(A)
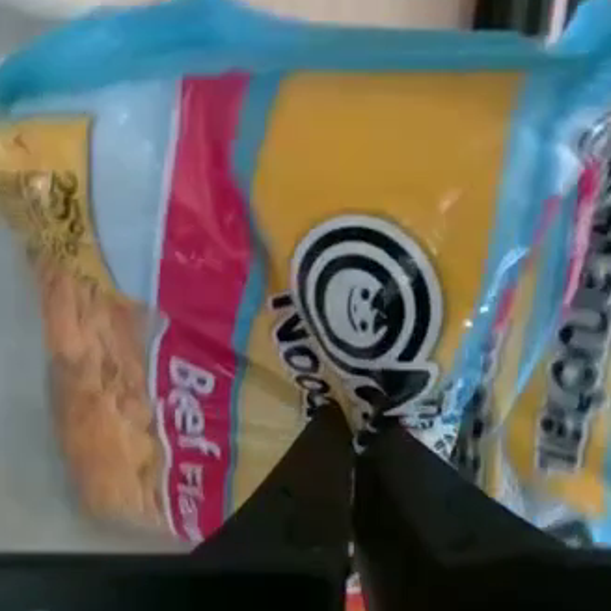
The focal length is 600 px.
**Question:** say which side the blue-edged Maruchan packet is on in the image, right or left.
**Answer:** right

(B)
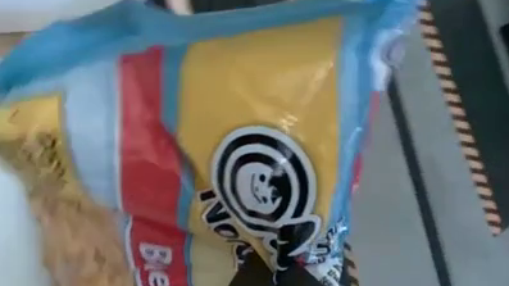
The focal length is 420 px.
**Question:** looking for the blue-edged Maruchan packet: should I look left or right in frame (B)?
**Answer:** left

